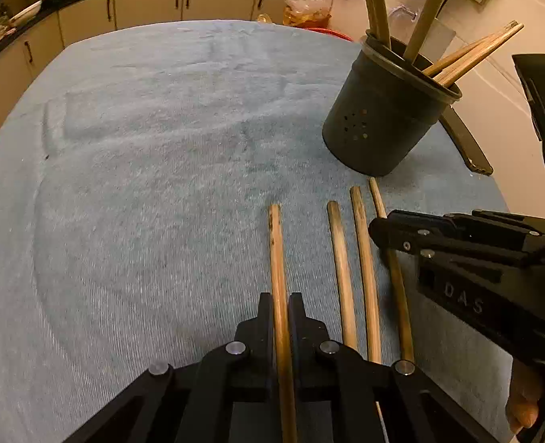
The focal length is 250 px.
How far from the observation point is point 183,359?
0.329 ft

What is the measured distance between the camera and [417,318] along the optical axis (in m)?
0.133

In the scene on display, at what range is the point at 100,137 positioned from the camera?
15.2cm

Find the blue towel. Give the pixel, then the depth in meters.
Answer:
(137, 203), 0.134 meters

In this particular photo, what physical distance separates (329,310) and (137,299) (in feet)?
0.342

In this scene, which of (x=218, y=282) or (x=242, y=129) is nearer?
(x=218, y=282)

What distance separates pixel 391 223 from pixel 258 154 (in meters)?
0.100

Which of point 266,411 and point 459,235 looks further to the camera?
point 459,235

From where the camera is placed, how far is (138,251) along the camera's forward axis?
121 millimetres

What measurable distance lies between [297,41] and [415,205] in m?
0.305

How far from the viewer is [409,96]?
0.119 metres

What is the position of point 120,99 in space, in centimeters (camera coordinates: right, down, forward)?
(-14.1, -11.6, 17.6)

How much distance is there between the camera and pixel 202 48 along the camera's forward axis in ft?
0.795

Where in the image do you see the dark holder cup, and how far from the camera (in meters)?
[381,119], 0.142 meters

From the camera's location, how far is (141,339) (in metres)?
0.100

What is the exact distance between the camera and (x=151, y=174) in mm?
145

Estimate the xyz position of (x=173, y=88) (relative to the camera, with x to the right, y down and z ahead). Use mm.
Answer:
(-92, -125, 192)

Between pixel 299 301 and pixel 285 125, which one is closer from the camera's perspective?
pixel 299 301

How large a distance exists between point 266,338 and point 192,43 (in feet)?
1.116
